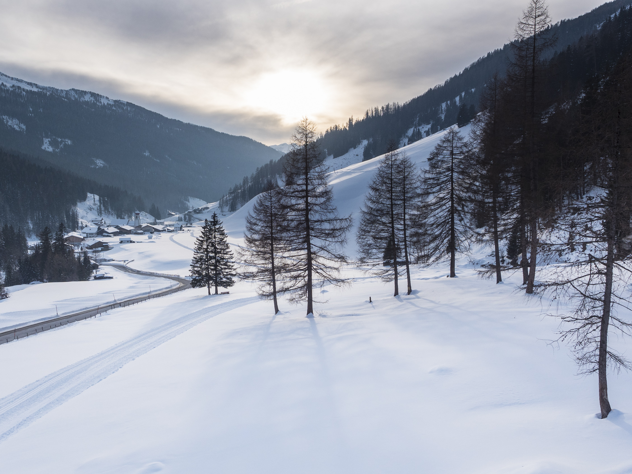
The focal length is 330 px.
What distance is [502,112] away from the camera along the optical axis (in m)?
19.3

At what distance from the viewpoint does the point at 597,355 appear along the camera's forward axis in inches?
313

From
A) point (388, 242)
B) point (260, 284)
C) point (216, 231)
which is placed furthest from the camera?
point (260, 284)

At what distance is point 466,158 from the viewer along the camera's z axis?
77.8 ft

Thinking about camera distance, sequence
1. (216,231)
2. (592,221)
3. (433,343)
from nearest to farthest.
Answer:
(592,221) → (433,343) → (216,231)

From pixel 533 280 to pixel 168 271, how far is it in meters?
73.1

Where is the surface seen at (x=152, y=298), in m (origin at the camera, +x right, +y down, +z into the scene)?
(-23.12, 8.58, 43.77)

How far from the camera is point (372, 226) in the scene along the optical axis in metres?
23.3

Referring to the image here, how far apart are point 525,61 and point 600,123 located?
526 inches

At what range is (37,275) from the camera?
215 feet

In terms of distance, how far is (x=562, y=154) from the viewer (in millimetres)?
11779

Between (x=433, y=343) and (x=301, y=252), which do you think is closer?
(x=433, y=343)

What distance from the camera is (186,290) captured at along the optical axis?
4966cm

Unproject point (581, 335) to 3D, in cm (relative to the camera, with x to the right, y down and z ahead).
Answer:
(855, 325, 1211)

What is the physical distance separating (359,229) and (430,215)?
5305mm

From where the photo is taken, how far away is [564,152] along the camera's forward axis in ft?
30.1

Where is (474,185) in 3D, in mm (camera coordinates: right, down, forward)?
(10289, -3420, 23612)

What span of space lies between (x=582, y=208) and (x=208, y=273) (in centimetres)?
3892

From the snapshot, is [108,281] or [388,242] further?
[108,281]

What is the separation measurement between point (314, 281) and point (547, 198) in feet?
85.7

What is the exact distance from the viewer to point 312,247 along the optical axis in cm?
2417

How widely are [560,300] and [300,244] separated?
12.5m

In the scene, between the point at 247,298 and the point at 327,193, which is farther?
the point at 247,298
